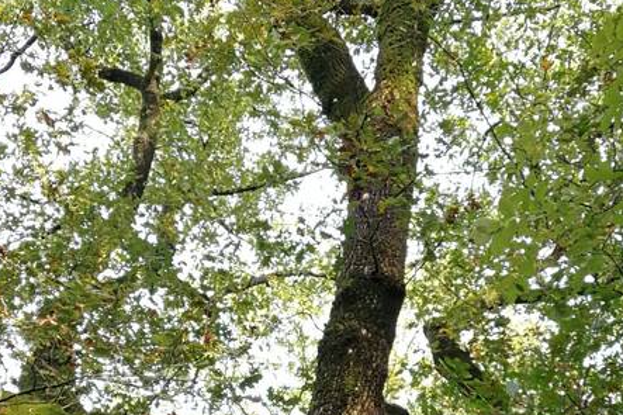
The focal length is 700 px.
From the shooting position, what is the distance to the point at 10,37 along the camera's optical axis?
23.6 feet

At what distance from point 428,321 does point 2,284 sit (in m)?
3.37

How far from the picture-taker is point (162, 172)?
7.09 metres

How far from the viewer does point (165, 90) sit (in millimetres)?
8100

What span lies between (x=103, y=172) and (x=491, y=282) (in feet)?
15.4

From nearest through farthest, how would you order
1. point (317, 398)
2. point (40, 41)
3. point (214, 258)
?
point (317, 398) → point (214, 258) → point (40, 41)

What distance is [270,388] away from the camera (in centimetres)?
452

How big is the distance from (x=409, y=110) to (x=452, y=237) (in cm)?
101

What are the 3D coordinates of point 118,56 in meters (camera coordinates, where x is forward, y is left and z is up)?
(8.34, 2.24, 1.73)

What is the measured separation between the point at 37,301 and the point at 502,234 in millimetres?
3508

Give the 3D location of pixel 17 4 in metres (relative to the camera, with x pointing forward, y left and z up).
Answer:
(7.70, 3.14, 2.14)

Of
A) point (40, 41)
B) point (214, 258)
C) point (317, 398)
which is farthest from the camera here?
point (40, 41)

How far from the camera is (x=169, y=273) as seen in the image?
4.98 m

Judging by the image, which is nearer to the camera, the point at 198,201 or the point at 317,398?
the point at 317,398

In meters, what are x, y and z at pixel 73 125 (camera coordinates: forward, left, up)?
(7.00, 2.34, 0.79)

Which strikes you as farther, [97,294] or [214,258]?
[214,258]

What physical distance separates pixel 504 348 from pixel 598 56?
2.21 m

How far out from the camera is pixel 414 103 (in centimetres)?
508

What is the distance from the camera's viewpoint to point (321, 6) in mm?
5677

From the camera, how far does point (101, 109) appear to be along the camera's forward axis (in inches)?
357

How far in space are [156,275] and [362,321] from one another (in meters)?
1.60

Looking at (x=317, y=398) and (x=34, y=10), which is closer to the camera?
(x=317, y=398)

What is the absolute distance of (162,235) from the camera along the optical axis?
5480mm
